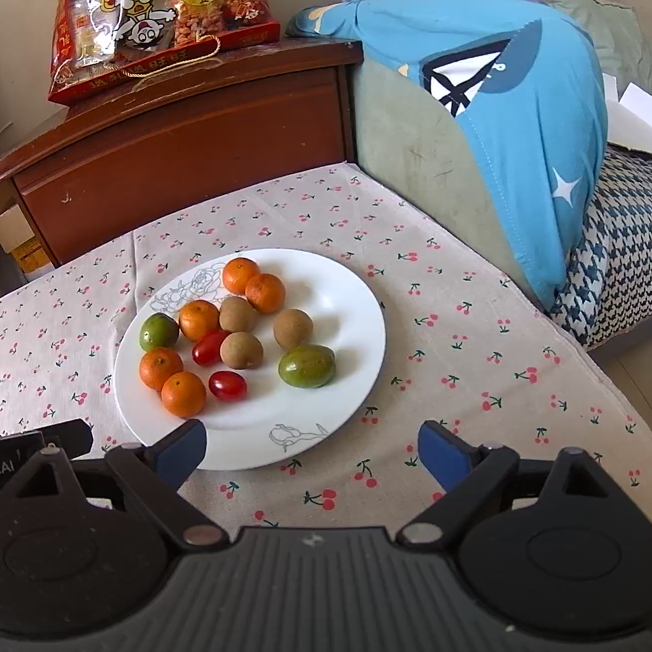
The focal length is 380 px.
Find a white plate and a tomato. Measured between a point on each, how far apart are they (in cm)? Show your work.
White plate: pixel (279, 420), depth ≈ 22.4 cm
Tomato: pixel (226, 385), depth ≈ 23.3 cm
Offset across the image ≈ 4.0 cm
Depth offset = 23.3 − 22.4 = 0.9 cm
Straight-line distance = √(offset across the image² + depth offset²) = √(4.0² + 0.9²) = 4.1 cm
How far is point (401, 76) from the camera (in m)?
0.291
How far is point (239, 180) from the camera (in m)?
0.444
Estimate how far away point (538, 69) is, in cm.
15.4
